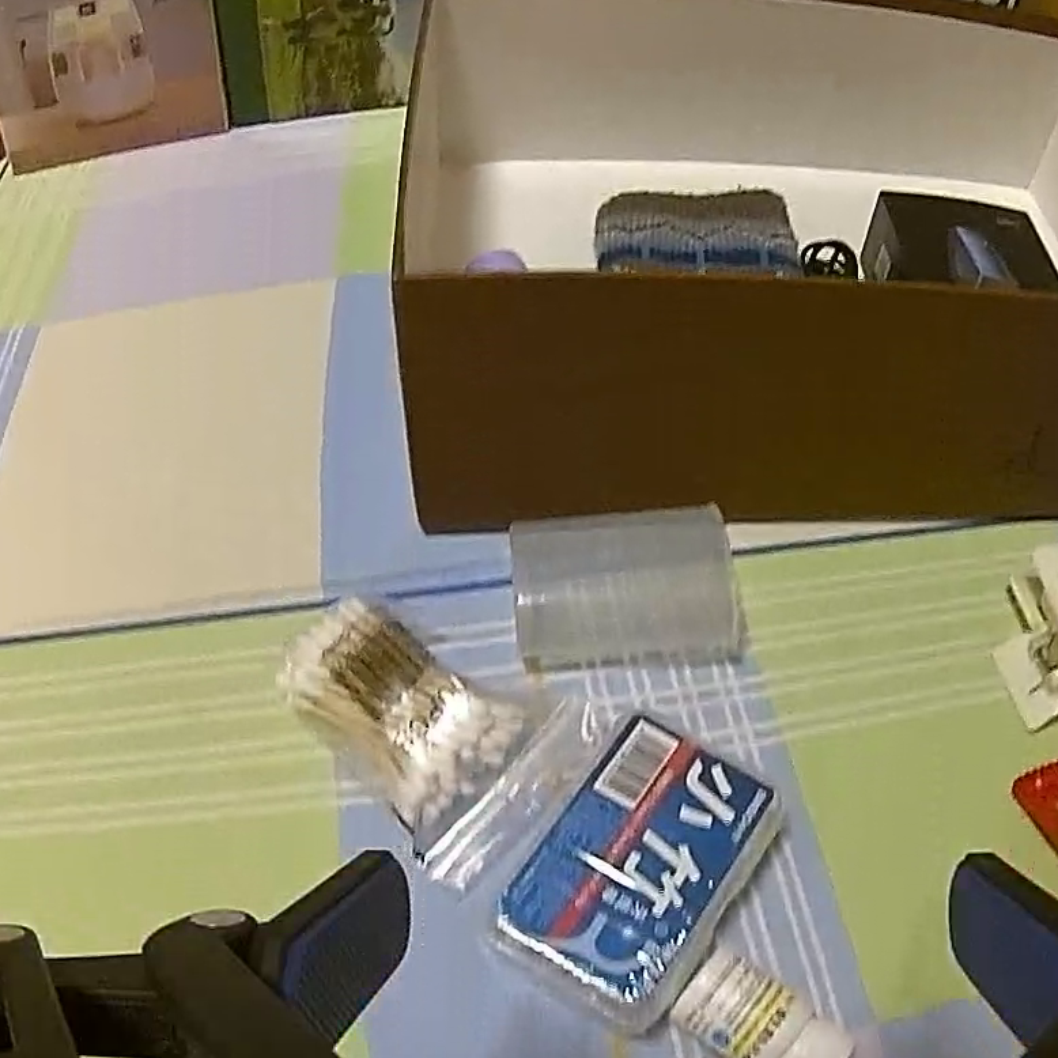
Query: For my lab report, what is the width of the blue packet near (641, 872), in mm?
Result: 54 mm
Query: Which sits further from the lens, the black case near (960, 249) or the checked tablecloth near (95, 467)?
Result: the black case
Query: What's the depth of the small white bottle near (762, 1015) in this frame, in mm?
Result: 255 mm
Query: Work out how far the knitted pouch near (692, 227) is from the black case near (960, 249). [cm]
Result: 12.0 cm
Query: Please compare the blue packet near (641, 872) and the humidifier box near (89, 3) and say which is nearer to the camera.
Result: the blue packet
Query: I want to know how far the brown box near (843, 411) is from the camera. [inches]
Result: 12.9 in
